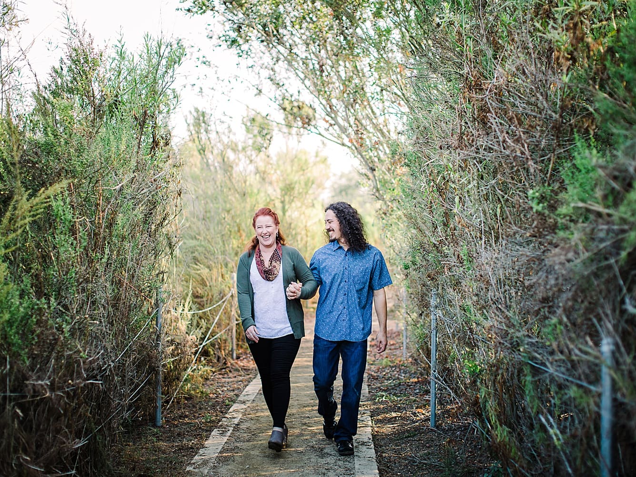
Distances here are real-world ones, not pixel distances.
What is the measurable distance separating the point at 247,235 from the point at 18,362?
6.93m

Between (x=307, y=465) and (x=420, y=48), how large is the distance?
386 centimetres

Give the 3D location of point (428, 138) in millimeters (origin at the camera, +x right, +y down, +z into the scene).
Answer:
(886, -804, 4530)

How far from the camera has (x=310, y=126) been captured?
9081 millimetres

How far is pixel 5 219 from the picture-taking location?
10.2 ft

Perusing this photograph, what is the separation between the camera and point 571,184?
2.80 metres

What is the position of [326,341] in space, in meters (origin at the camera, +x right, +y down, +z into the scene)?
(0.07, 0.80, 4.42)

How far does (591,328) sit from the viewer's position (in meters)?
2.52

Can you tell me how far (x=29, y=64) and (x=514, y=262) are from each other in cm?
362

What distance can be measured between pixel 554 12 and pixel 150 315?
12.2 ft

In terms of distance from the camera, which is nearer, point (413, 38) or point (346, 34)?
point (413, 38)

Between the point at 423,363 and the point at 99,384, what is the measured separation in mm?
3849

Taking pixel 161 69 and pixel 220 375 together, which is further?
pixel 220 375

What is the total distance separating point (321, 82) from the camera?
8610mm

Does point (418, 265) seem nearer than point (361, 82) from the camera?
Yes

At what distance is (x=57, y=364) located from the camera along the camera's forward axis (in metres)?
3.14

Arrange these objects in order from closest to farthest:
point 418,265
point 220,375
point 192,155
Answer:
point 418,265
point 220,375
point 192,155

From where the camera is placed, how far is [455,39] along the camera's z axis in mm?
3966

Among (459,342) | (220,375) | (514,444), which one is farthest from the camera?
(220,375)

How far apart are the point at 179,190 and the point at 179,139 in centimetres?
54

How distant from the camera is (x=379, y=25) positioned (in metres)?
7.35

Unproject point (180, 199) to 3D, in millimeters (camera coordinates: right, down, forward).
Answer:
(-1323, -379, 5490)

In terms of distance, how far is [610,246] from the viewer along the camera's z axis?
233 cm
